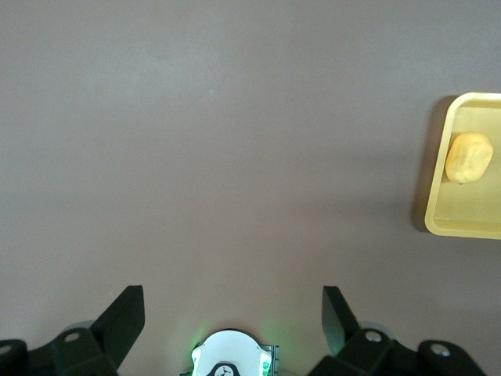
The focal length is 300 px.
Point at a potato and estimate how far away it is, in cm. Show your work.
Pixel: (468, 157)
Opposite edges: (458, 183), (479, 132)
Size in pixels = √((479 − 458)² + (183 − 132)²) = 55 px
True size ≈ 9.1 cm
Depth = focal length × true size ÷ size in pixels = 300 × 9.1 ÷ 55 = 49.6 cm
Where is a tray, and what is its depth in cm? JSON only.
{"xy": [462, 223], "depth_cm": 58.7}
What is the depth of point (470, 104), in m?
0.525
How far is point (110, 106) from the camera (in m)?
0.591
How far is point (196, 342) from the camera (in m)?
0.718
